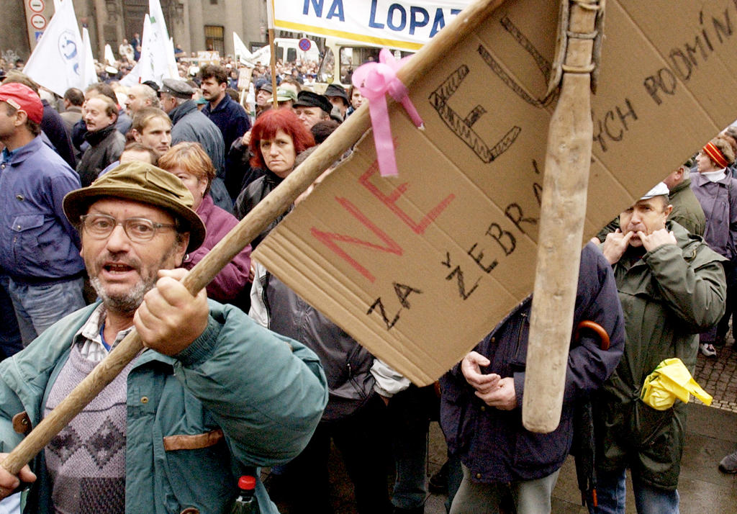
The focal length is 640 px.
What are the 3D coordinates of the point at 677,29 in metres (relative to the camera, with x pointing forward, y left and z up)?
(1.16, -0.56, 0.41)

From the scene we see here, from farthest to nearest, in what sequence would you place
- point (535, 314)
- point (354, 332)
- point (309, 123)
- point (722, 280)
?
1. point (309, 123)
2. point (722, 280)
3. point (354, 332)
4. point (535, 314)

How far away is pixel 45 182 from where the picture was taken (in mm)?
4168

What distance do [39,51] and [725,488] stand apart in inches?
329

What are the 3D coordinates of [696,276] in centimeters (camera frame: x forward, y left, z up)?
(282, -145, -8)

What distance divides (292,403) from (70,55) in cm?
822

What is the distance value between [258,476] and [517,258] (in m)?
0.96

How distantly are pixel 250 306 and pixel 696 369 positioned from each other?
4.12 m

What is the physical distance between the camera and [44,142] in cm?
477

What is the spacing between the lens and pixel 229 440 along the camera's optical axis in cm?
158

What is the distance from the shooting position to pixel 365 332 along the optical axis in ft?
4.28

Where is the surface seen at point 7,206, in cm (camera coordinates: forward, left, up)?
(415, 235, 33)

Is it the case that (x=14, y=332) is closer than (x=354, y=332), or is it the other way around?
(x=354, y=332)

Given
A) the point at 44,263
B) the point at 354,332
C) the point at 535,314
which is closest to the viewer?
the point at 535,314

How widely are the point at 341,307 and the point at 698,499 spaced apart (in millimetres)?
3509

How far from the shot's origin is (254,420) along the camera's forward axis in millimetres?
1415

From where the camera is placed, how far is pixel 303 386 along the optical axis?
151 centimetres

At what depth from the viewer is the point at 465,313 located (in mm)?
1318

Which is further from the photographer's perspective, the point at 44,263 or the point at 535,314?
the point at 44,263

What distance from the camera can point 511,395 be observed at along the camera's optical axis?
8.04 feet

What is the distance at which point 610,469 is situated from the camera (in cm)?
301

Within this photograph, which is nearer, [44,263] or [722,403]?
[44,263]

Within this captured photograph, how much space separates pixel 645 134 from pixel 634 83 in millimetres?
104
